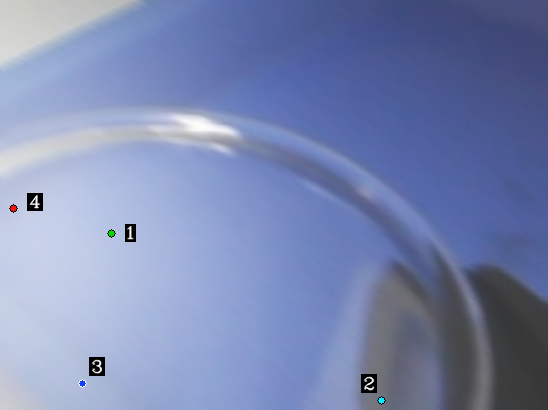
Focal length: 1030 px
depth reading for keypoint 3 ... 193 millimetres
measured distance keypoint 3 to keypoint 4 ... 80 millimetres
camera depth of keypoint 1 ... 129 millimetres
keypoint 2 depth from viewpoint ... 113 millimetres
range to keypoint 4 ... 120 millimetres
